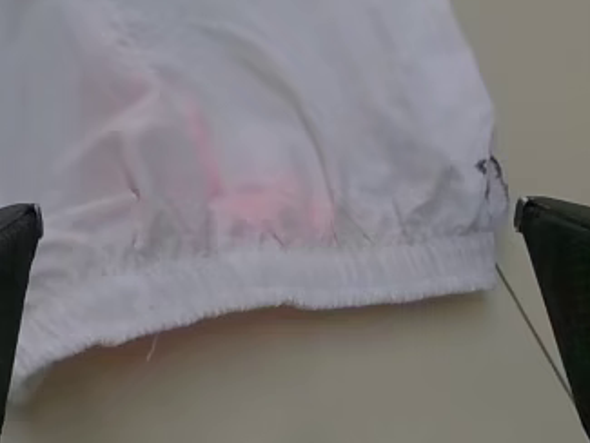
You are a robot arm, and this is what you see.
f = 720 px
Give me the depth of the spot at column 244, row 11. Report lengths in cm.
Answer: 34.1cm
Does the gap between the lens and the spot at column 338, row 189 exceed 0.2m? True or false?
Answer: True
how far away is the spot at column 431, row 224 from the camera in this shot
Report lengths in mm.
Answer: 321mm
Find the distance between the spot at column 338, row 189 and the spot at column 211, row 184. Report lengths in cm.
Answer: 5.5cm
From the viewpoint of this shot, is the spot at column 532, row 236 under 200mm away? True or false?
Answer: True
